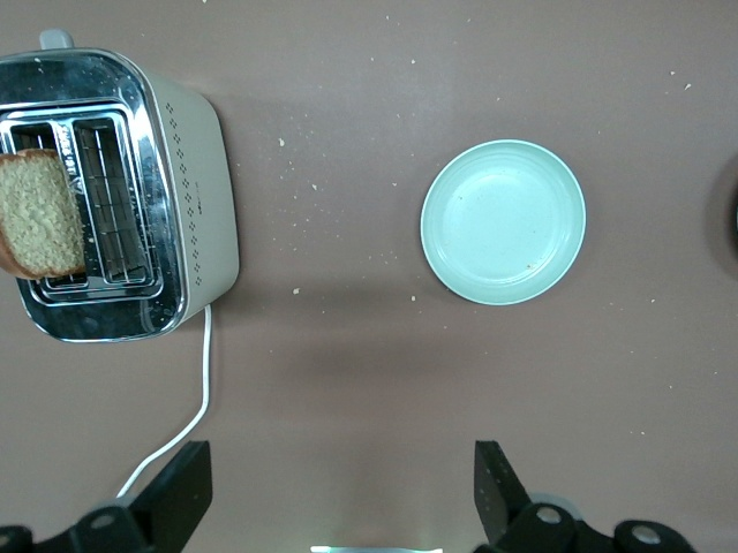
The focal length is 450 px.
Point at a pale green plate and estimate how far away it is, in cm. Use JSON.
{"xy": [503, 219], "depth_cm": 55.2}
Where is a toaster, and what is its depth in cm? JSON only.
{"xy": [136, 138], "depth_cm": 36.6}
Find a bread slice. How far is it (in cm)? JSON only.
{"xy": [42, 242], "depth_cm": 36.7}
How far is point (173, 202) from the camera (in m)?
0.383
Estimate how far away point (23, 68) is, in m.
0.354
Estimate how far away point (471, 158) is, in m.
0.529
